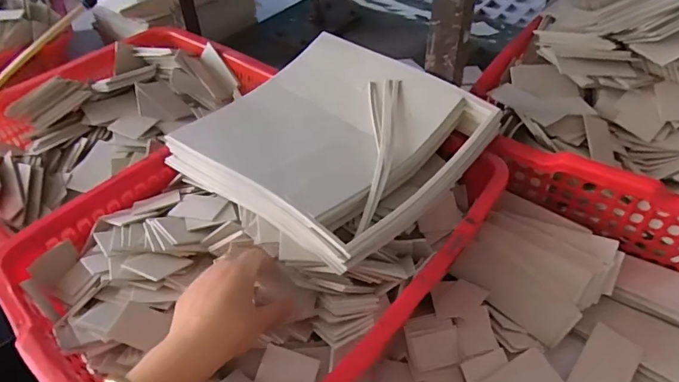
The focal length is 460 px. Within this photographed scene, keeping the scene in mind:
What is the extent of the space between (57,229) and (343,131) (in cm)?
33.0

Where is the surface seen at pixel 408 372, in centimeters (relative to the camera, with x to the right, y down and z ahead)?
(7.8, 20.4, 52.2)

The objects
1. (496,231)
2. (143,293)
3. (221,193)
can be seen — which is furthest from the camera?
(496,231)

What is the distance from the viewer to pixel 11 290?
1.400ft

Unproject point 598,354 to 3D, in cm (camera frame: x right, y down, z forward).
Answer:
(28.9, 18.2, 51.7)

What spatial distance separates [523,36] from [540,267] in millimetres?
369

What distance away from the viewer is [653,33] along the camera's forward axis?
1.907 feet

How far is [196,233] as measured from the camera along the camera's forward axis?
49.6 centimetres

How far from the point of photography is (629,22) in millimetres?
595

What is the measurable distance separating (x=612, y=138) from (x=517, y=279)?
262mm

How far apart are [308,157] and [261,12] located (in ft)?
2.857

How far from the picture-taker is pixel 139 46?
845mm

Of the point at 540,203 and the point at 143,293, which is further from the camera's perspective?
the point at 540,203

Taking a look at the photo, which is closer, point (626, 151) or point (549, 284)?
point (549, 284)

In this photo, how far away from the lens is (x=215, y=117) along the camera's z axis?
55.5 cm

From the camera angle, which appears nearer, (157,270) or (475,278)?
(157,270)

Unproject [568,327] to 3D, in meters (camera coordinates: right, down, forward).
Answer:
(0.263, 0.156, 0.532)

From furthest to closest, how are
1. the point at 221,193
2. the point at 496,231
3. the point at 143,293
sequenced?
the point at 496,231
the point at 221,193
the point at 143,293

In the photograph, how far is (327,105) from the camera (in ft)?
1.887

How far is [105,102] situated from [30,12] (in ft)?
0.922

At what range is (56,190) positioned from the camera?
2.230 feet

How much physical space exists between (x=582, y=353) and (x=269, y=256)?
0.368m

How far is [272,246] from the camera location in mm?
461
